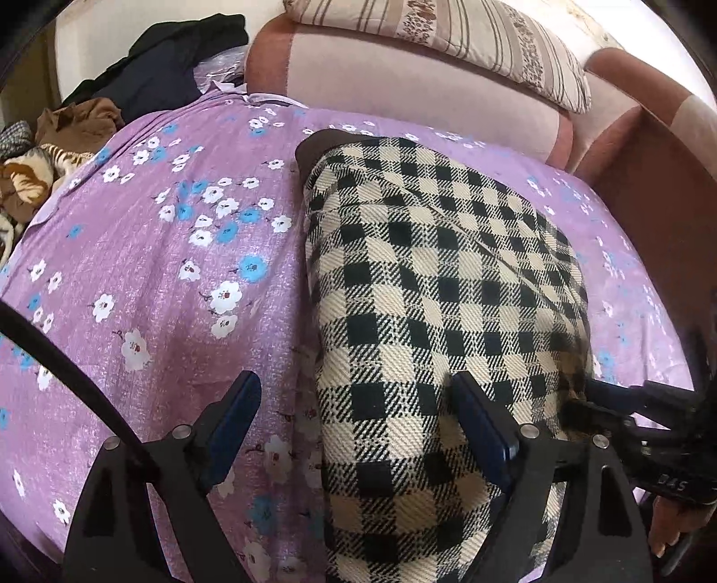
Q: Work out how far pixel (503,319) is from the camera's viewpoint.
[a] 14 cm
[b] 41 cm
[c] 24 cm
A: a
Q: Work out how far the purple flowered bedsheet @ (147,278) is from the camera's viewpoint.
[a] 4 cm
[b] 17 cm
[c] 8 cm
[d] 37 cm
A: b
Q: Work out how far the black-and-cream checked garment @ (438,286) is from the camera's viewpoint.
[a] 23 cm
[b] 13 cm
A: b
